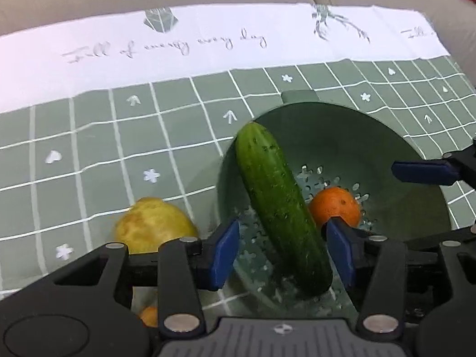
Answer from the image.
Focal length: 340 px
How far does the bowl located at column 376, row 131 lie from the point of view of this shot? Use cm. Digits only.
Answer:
30.6
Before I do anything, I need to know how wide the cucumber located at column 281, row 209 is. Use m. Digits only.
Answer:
0.036
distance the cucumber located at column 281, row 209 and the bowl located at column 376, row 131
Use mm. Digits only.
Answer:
125
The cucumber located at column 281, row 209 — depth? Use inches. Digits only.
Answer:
9.4
